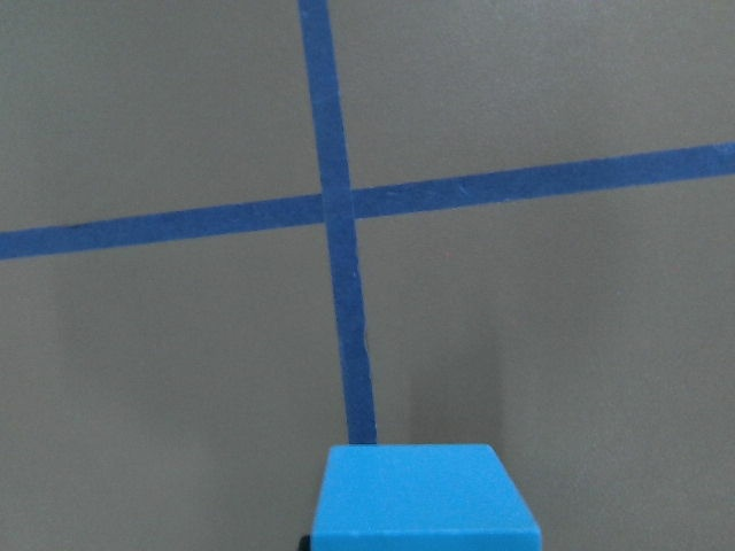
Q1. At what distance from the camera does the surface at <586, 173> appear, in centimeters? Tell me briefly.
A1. The estimated depth of the surface at <586, 173> from the camera is 17.3 cm.

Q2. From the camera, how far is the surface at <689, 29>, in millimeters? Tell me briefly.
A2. The surface at <689, 29> appears at a camera distance of 168 mm.

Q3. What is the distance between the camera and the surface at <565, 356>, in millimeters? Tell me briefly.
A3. The depth of the surface at <565, 356> is 176 mm.

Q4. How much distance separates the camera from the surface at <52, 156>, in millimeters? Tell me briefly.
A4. The range from the camera to the surface at <52, 156> is 192 mm.

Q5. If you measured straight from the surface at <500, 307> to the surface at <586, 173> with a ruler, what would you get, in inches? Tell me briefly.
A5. The distance from the surface at <500, 307> to the surface at <586, 173> is 2.0 in.

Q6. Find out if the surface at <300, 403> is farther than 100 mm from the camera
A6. Yes.

